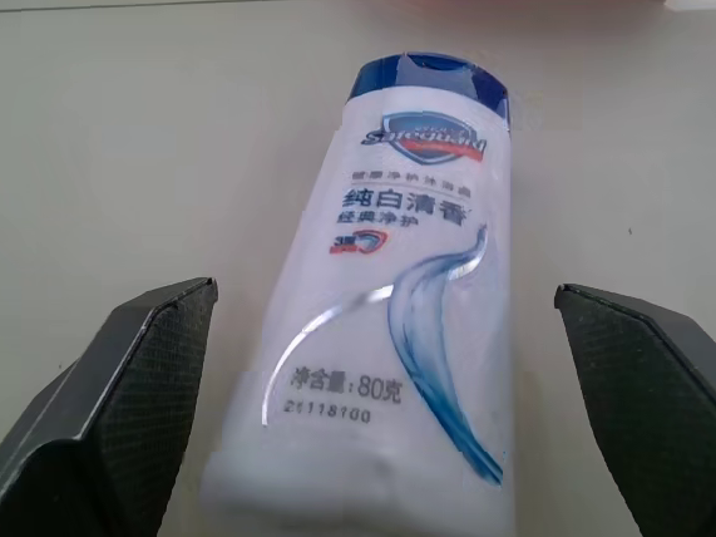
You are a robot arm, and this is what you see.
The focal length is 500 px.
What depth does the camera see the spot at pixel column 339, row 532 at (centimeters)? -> 7.0 centimeters, roughly.
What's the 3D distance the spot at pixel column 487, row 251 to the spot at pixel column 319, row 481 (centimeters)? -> approx 5.5 centimeters
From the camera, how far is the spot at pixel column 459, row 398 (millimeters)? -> 77 millimeters from the camera.
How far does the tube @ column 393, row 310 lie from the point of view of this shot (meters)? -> 0.084 meters from the camera.
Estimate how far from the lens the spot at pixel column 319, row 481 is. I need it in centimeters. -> The spot at pixel column 319, row 481 sits about 6.8 centimeters away.
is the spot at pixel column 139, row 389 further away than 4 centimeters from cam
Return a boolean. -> true
